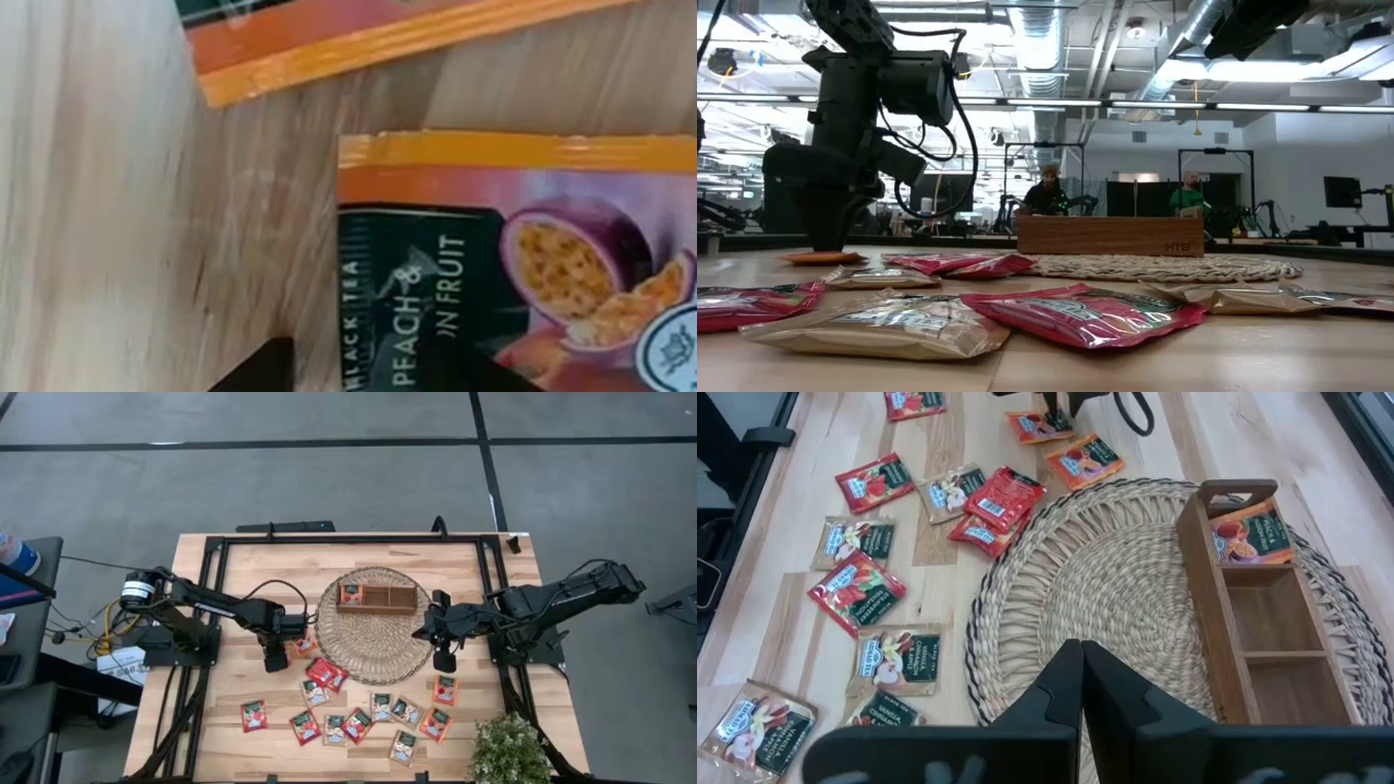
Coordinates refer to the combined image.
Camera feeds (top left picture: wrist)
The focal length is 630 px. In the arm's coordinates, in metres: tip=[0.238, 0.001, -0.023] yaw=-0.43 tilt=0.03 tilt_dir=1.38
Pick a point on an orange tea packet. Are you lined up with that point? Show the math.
Orange tea packet: at (596, 328)
Where the gripper would land: (366, 365)
Error right in the image: about 0.030 m
Error up in the image: about 0.015 m
Image right, in the arm's axes = (cos(yaw), sin(yaw)) = (cos(-0.43), sin(-0.43)) = (0.909, -0.417)
Image up, in the arm's axes = (-sin(yaw), cos(yaw)) = (0.417, 0.909)
Move = error right * image right + error up * image up = 0.030 * (0.909, -0.417) + 0.015 * (0.417, 0.909) = (0.034, 0.001) m
Target = tip + move = (0.238, 0.001) + (0.034, 0.001) = (0.272, 0.002) m
Distance to move = sqrt(0.034^2 + 0.001^2) = 0.034 m
Lined up (within 0.02 m)? 0.034 >= 0.02, so no
